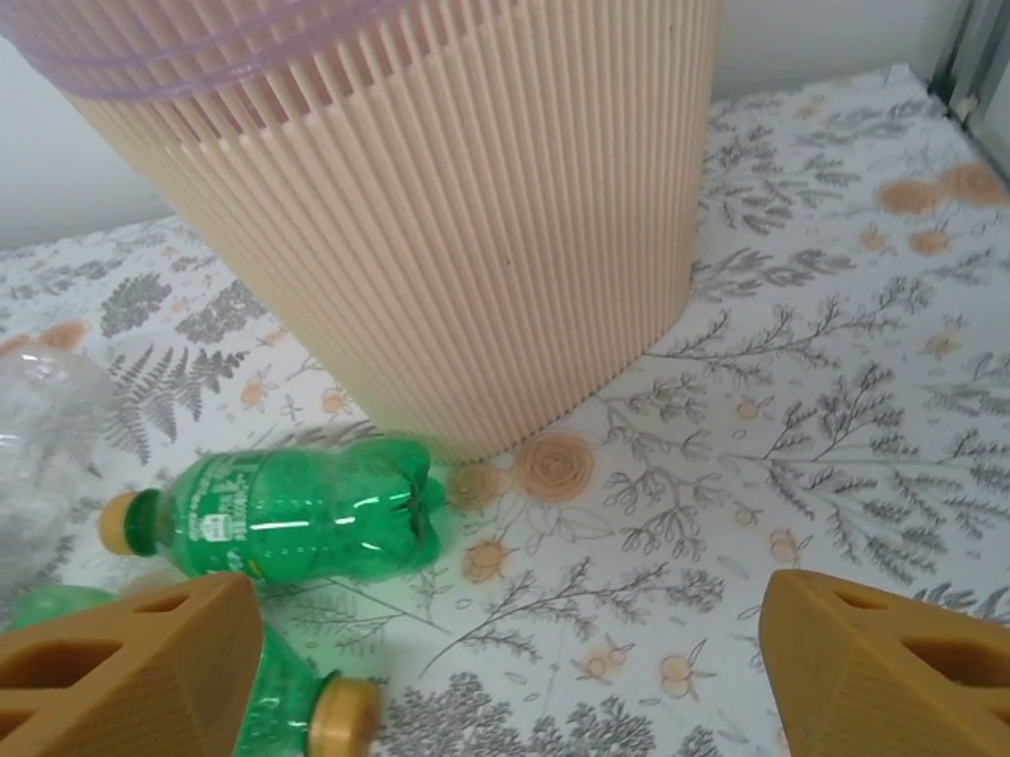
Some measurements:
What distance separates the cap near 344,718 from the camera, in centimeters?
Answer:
Roughly 22.6 centimeters from the viewpoint.
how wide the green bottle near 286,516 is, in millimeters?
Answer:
Maybe 56 millimeters.
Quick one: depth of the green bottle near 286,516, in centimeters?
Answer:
That's 25.4 centimeters.
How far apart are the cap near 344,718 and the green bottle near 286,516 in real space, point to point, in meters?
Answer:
Roughly 0.080 meters.
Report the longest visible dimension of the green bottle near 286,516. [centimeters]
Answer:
It measures roughly 14.9 centimeters.
